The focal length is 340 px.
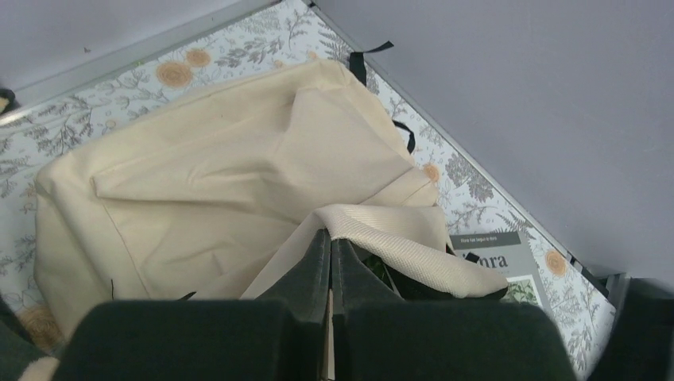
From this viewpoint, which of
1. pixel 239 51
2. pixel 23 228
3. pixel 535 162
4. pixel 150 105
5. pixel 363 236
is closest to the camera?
pixel 363 236

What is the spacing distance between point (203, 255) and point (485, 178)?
446mm

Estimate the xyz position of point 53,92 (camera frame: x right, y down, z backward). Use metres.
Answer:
(-0.304, -0.108, -0.359)

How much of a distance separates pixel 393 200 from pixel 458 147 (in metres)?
0.312

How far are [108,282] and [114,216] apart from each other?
5.5cm

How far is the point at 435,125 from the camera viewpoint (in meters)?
0.615

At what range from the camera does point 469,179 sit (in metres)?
0.524

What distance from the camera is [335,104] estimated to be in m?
0.372

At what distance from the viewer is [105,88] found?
0.376 m

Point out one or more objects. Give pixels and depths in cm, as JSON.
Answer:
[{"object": "student bag", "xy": [207, 182], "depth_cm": 30.8}]

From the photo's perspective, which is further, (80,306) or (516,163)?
(516,163)

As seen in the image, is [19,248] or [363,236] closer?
[363,236]

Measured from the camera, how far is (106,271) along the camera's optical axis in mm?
266

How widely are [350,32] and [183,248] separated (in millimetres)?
499

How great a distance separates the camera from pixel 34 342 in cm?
26.5

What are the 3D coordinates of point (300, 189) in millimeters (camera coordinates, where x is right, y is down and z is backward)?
(-34, -4, -306)

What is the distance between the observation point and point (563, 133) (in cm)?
49.9

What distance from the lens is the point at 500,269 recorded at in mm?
426
